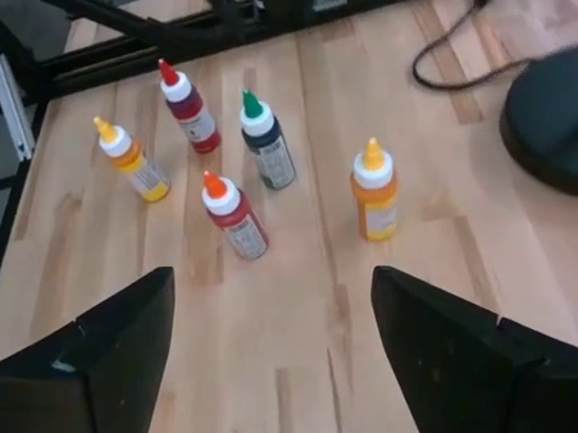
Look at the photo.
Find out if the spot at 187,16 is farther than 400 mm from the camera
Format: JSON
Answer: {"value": true}
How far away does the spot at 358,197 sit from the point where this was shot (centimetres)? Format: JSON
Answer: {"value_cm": 32.8}
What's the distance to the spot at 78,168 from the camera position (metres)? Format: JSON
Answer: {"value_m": 0.503}
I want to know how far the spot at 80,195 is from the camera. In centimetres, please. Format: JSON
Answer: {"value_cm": 47.9}
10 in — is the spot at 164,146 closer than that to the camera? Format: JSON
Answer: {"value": false}
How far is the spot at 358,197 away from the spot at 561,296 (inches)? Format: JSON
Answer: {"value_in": 6.5}
